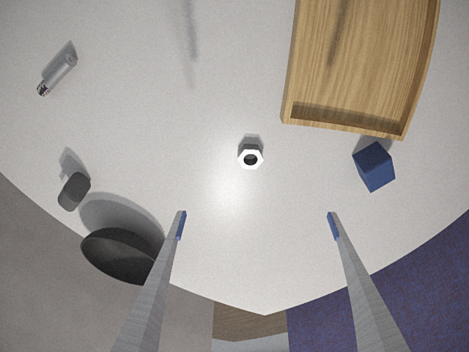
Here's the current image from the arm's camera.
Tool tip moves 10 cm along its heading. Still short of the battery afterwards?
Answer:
no
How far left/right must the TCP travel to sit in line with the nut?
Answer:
0.3 cm to the left
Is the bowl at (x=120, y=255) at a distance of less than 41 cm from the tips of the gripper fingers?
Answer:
yes
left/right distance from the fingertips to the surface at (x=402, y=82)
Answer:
12.8 cm to the right
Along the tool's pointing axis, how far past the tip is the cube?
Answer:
5.0 cm
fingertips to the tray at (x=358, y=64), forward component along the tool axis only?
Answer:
7.2 cm
